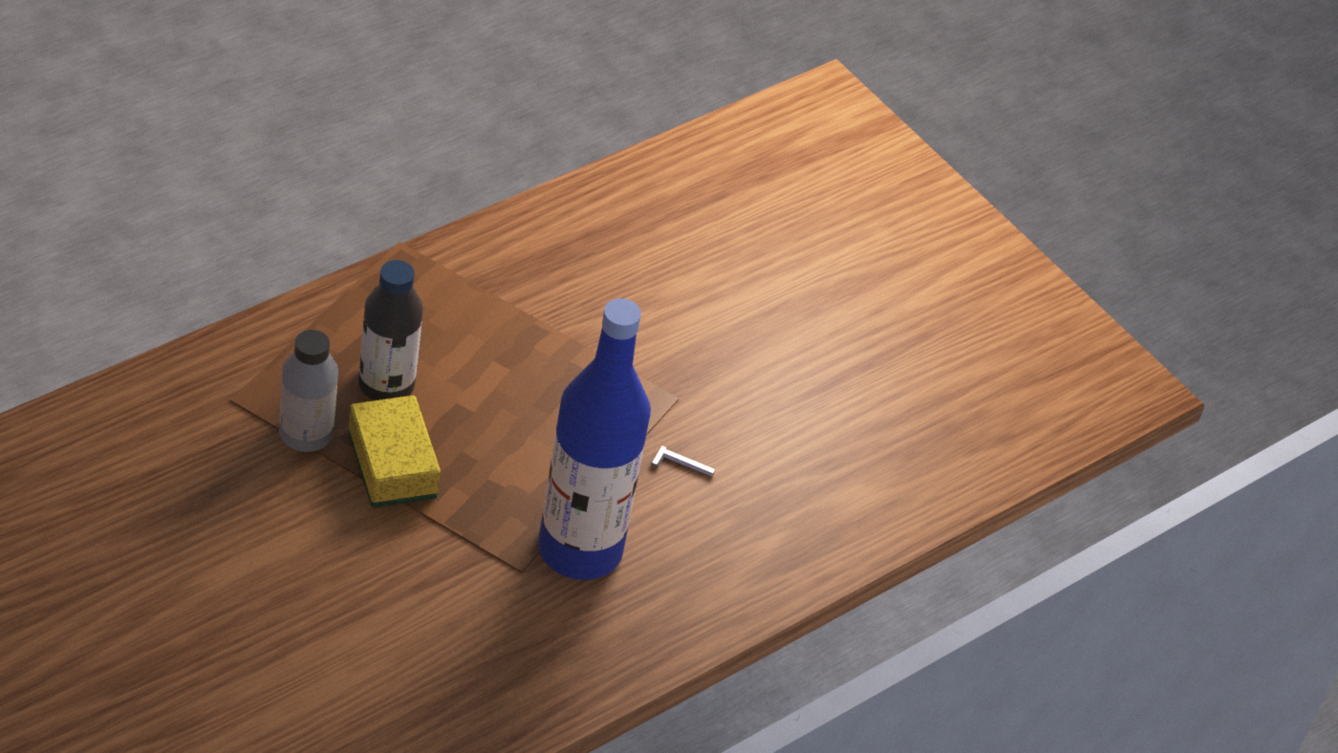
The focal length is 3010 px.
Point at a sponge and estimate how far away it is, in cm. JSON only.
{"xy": [394, 451], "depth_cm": 265.4}
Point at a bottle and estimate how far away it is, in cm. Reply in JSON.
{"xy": [596, 455], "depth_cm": 251.3}
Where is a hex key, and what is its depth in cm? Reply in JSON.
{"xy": [679, 461], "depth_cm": 273.9}
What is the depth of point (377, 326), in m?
2.673
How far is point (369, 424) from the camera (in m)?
2.672
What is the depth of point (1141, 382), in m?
2.893
